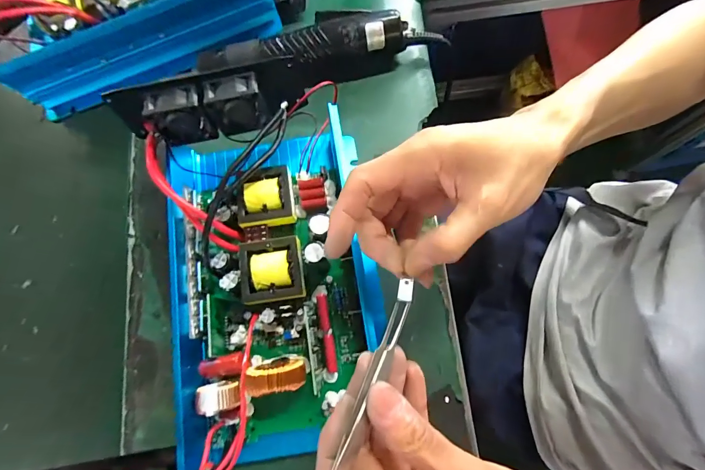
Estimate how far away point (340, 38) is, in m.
0.317
